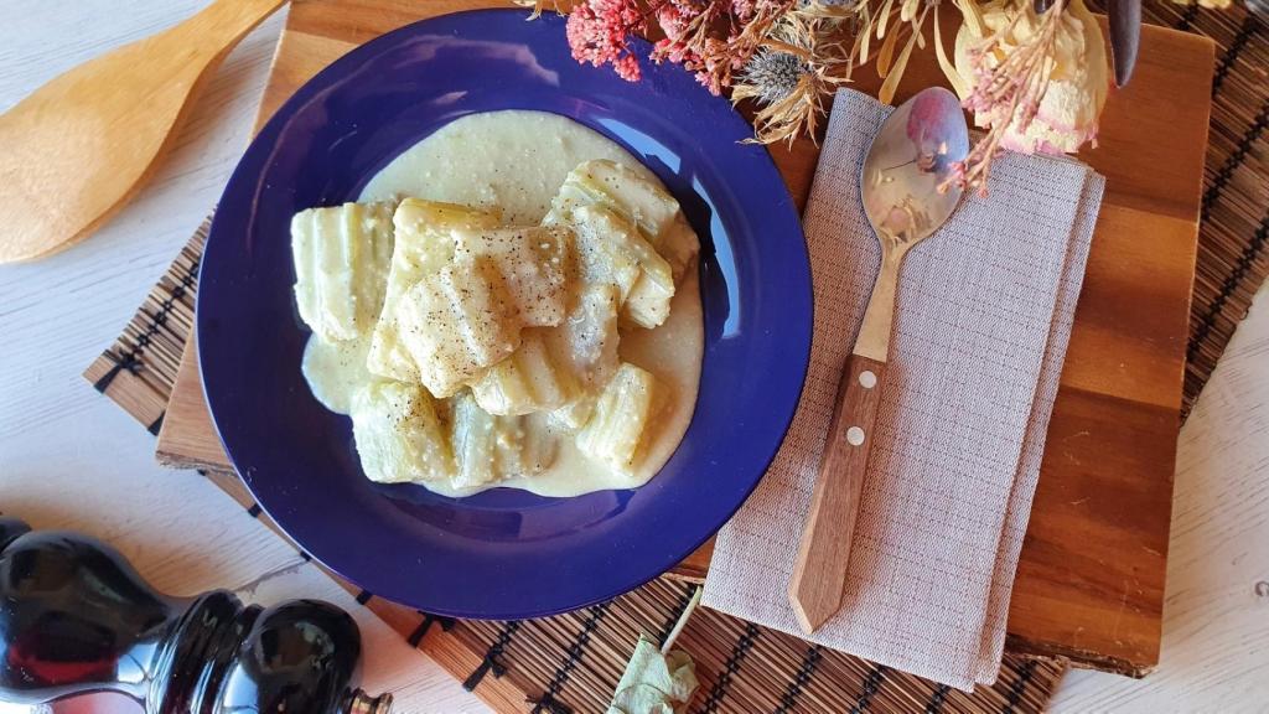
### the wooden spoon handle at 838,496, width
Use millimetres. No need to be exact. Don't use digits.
Sixteen millimetres.

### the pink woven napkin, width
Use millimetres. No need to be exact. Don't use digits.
Ninety millimetres.

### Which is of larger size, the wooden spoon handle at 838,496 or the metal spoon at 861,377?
The metal spoon.

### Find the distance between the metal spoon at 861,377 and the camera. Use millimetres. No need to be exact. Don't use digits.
Four hundred fifty-four millimetres.

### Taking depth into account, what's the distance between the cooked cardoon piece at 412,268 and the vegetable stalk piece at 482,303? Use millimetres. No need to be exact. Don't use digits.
Thirty-two millimetres.

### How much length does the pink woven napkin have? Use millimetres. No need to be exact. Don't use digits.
One hundred ninety-four millimetres.

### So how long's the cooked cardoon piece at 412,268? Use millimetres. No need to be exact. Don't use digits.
Sixty-four millimetres.

